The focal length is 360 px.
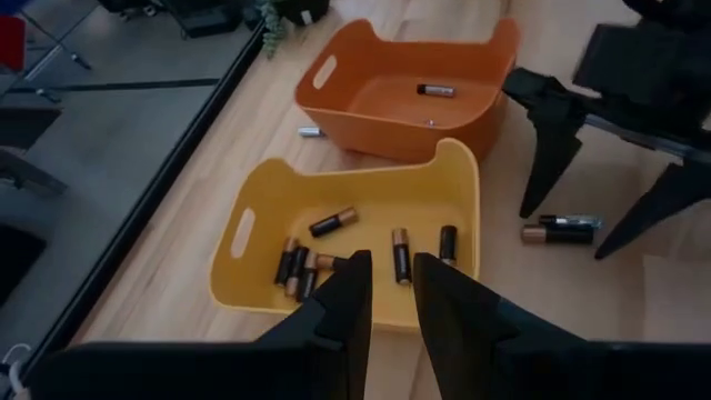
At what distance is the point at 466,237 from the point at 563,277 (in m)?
0.077

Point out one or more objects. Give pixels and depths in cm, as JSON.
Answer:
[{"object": "yellow tray", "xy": [332, 211], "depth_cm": 36.6}, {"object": "orange tray", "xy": [367, 106], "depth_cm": 44.0}]

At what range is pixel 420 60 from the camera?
413 millimetres

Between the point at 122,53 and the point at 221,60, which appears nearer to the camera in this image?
the point at 221,60

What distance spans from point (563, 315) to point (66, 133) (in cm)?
344.3

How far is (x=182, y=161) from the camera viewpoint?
0.508 metres

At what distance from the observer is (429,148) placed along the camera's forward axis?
12.78 inches

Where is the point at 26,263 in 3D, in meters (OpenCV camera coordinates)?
(-1.850, 0.338, 1.985)

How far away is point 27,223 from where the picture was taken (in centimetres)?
221.8

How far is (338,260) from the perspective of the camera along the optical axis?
0.332m

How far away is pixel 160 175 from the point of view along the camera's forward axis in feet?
1.613

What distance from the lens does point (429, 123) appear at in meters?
0.391

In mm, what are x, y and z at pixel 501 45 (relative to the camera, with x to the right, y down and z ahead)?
(139, -153, 345)

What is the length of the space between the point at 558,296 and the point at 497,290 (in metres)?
0.042

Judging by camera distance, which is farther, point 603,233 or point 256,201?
point 256,201

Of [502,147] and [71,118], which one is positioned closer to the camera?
[502,147]

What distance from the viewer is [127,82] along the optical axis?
2807 mm

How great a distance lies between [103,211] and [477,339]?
2434mm
